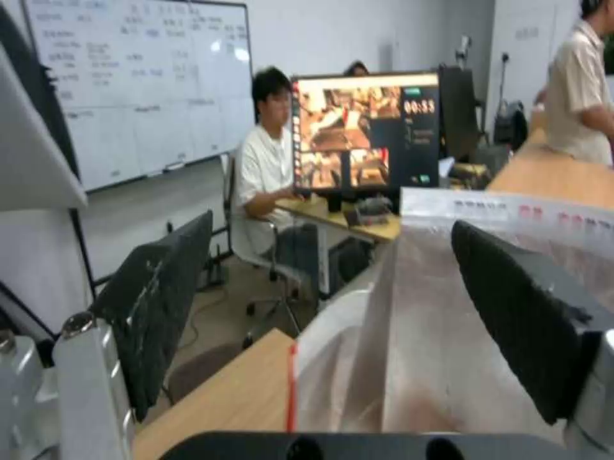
Order pixel (124, 51) and pixel (266, 101) by distance to the camera: which is closest?
Answer: pixel (266, 101)
Report the depth value at pixel (243, 271). Roughly is fine.
Answer: ~3.2 m
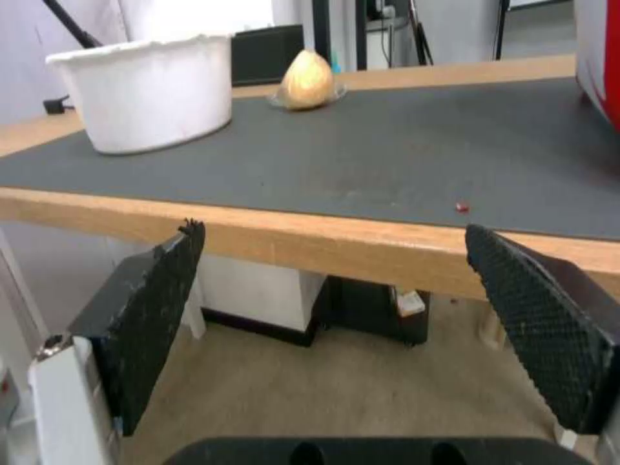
Order pixel (106, 32) and pixel (429, 81) by distance to the camera: which is closest?
Answer: pixel (429, 81)
Report the depth value at pixel (177, 24). Roughly is fine.
Answer: ~1.0 m
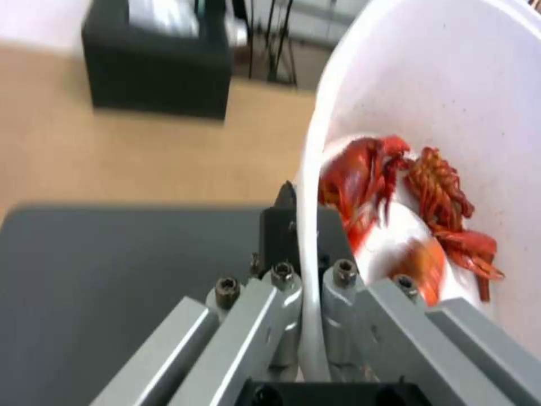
Order pixel (444, 209) and pixel (150, 225) by distance to the camera: which is closest?
Answer: pixel (444, 209)
Report the depth value at pixel (31, 191). Roughly is fine.
Answer: ~0.3 m
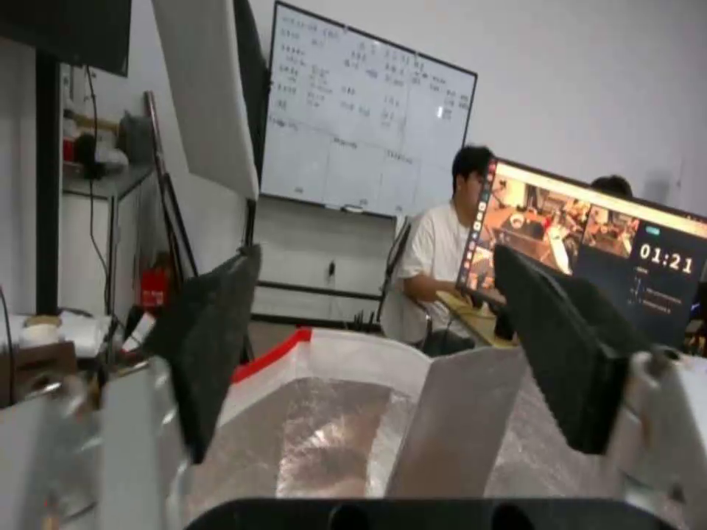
Order pixel (336, 165) and pixel (621, 241) by distance to the camera: which is closest?
Answer: pixel (621, 241)
Report the depth value at pixel (477, 114). Roughly is fine.
Answer: ~3.2 m
